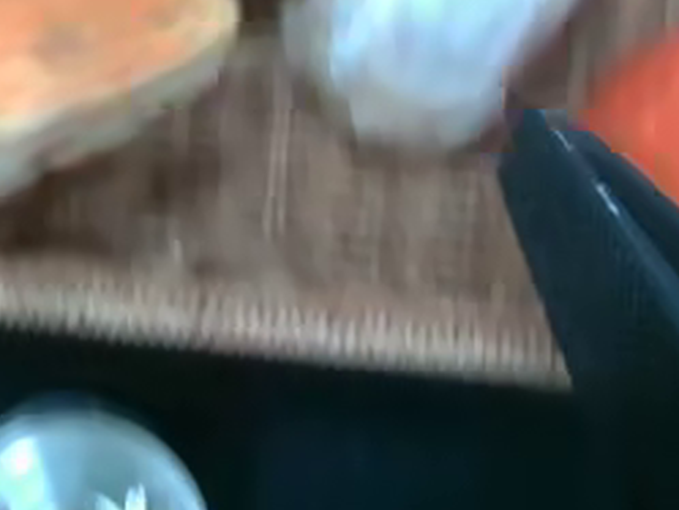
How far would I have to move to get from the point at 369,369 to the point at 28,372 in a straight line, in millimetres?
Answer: My estimate is 96mm.
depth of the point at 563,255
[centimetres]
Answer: Its depth is about 12.3cm.
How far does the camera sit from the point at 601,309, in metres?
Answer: The point at 601,309 sits about 0.113m away.
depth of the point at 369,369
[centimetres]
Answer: Its depth is about 26.5cm.
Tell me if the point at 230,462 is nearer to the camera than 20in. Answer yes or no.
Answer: Yes
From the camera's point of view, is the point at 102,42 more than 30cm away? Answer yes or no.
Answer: No
